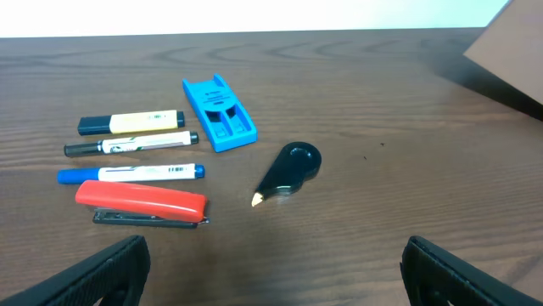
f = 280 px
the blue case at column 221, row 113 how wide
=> ~5.4 cm
